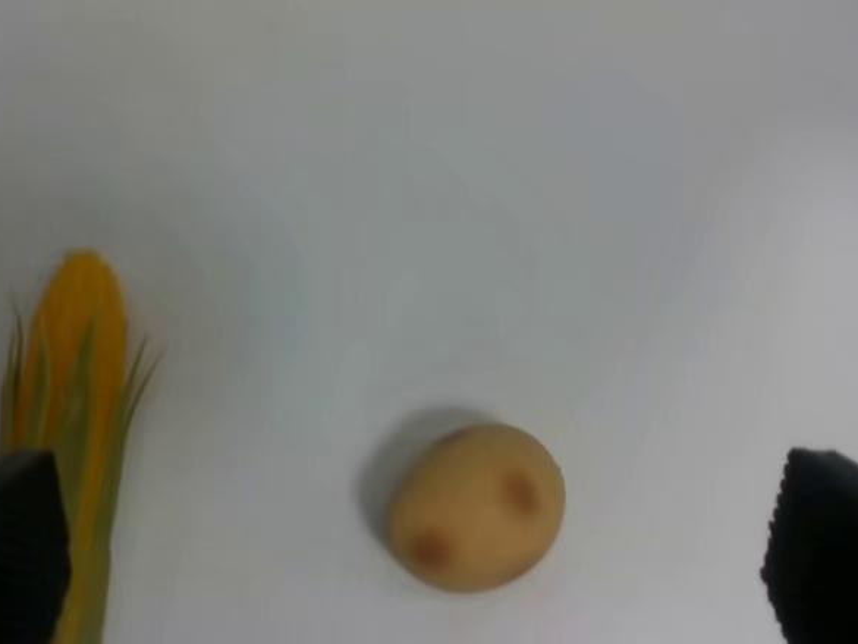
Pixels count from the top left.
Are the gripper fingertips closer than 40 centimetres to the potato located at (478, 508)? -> yes
